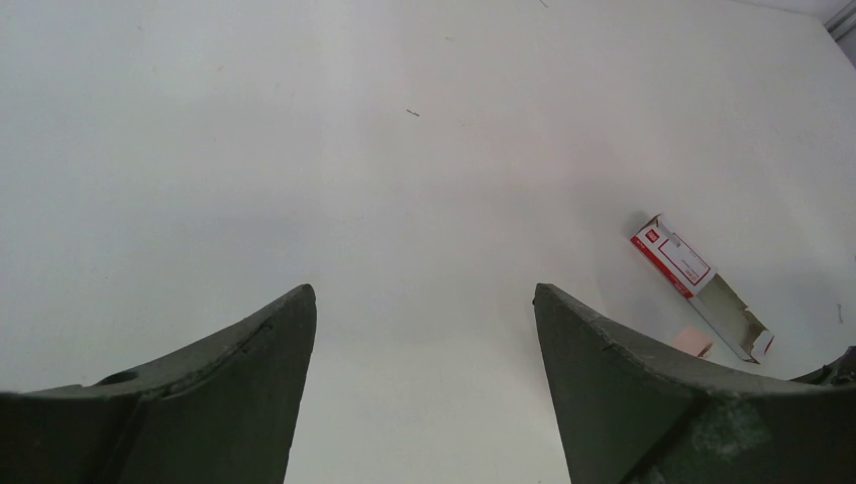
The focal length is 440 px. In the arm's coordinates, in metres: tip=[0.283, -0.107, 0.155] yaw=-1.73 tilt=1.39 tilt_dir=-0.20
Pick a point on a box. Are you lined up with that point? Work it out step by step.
Box: at (690, 274)
Going straight down, the gripper lands at: (369, 381)
Error right in the image ≈ 0.258 m
Error up in the image ≈ 0.094 m
Image right, in the arm's axes = (cos(yaw), sin(yaw)) = (cos(-1.73), sin(-1.73)) = (-0.159, -0.987)
Image up, in the arm's axes = (-sin(yaw), cos(yaw)) = (0.987, -0.159)
Move = error right * image right + error up * image up = 0.258 * (-0.159, -0.987) + 0.094 * (0.987, -0.159) = (0.052, -0.270) m
Target = tip + move = (0.283, -0.107) + (0.052, -0.270) = (0.335, -0.377) m
Length of the move = sqrt(0.052^2 + (-0.270)^2) = 0.275 m
Lined up (within 0.02 m)? 0.275 >= 0.02, so no
